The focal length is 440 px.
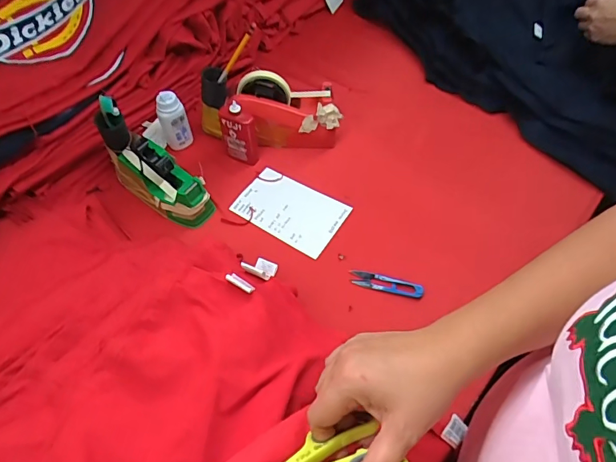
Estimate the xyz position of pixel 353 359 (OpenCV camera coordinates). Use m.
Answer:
(0.037, 0.103, 0.349)

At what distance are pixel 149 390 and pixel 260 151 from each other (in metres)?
0.426

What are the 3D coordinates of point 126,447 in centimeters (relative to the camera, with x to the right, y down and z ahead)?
(-18.0, 21.4, 43.1)

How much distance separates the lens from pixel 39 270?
559 millimetres

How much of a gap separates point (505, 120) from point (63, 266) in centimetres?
76.5

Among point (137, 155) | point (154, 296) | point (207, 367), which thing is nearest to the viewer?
point (207, 367)

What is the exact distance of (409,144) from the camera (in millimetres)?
779

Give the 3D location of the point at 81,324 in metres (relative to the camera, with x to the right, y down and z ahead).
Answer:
(-0.263, 0.108, 0.506)

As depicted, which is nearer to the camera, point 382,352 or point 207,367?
point 382,352

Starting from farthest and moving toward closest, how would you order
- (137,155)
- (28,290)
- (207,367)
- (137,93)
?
(137,93) > (137,155) > (28,290) > (207,367)

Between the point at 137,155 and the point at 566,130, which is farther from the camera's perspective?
the point at 566,130

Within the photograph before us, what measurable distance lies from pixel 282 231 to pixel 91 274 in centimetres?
26.9

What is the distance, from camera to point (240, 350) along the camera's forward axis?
1.541 feet

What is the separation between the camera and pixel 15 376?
1.580 ft

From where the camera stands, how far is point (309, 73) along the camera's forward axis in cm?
84.8

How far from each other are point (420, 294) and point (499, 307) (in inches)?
9.59

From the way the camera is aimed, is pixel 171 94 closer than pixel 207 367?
No

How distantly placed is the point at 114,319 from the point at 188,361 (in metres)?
0.110

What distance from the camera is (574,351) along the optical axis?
0.886 ft

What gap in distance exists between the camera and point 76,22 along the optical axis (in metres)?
0.676

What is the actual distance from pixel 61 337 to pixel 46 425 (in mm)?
95

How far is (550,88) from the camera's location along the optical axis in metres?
0.794

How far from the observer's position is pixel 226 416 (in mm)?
442
